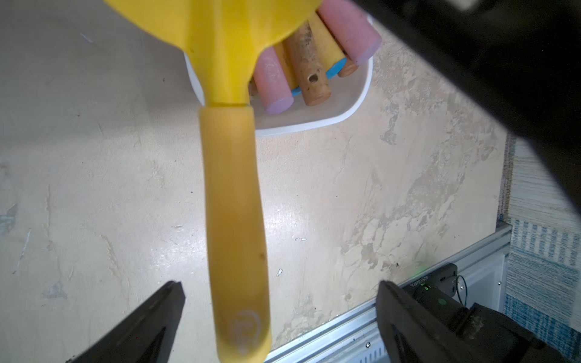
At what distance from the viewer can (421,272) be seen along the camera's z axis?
385 millimetres

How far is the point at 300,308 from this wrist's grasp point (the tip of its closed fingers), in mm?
236

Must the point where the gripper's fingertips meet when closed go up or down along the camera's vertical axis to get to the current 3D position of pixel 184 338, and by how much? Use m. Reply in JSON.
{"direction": "down", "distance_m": 0.126}

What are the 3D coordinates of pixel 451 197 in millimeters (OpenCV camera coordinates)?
(319, 38, 378)

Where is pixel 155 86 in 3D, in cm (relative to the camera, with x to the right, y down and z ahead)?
(-11.5, -7.7, 18.5)

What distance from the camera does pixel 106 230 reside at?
191mm

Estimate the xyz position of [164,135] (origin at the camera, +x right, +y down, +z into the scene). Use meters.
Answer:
(-0.112, -0.037, 0.195)

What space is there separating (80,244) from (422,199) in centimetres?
45.8

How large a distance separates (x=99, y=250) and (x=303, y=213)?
0.216 metres

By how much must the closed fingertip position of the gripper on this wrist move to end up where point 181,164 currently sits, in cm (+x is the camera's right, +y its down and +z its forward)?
(-10.0, -6.2, 10.9)

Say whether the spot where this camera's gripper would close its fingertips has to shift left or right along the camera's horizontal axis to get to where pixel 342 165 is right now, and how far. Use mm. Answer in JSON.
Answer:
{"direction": "right", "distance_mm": 84}

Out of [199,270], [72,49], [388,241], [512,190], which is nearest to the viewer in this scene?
[72,49]

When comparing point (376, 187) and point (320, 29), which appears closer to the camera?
point (320, 29)

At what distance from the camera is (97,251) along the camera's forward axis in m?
0.191

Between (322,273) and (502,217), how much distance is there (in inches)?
18.75

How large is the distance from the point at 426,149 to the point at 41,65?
1.508ft

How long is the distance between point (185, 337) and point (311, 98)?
0.917ft

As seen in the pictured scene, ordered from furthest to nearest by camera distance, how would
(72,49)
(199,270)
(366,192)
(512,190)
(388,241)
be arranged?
1. (512,190)
2. (388,241)
3. (366,192)
4. (199,270)
5. (72,49)

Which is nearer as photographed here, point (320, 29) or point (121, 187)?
point (320, 29)

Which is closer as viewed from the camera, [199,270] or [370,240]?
[199,270]

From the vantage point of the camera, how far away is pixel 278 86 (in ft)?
0.506

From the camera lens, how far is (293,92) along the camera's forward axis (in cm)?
17.2

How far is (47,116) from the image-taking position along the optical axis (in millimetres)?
161

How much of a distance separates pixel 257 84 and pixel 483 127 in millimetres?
457

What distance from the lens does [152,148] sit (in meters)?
0.193

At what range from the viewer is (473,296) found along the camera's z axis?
458 mm

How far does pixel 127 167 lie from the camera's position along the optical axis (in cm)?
18.9
